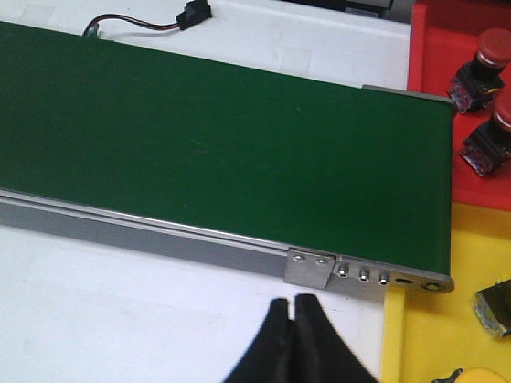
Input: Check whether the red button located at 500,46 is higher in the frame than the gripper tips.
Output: yes
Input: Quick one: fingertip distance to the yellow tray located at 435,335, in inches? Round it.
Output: around 10 in
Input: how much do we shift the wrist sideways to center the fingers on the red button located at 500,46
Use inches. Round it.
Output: right by 7 in
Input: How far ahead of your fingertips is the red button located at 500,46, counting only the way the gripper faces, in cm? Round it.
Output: around 31 cm
